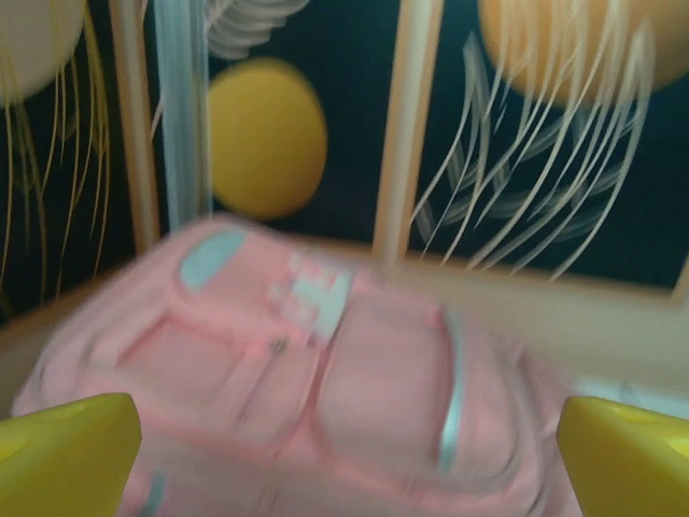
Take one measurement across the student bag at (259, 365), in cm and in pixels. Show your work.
Physical span: about 43.4 cm
Endpoints: (36, 365), (549, 365)
Span in the image = 549 - 36 = 513 px
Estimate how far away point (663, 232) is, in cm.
46.3
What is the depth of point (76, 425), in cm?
7.5
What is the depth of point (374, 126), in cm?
48.4
